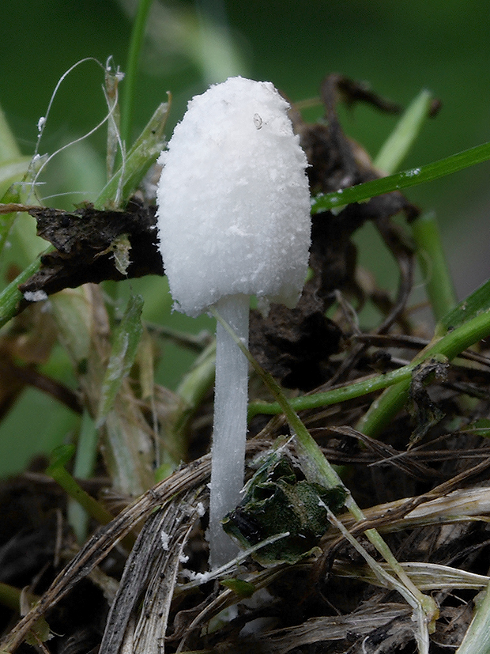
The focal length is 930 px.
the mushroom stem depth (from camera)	7.4 cm
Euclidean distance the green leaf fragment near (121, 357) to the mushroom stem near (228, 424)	1.7 cm
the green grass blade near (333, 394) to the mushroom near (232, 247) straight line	2.0 cm
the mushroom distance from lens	6.7 cm
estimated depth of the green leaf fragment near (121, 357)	8.7 cm
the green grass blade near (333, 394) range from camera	8.1 cm
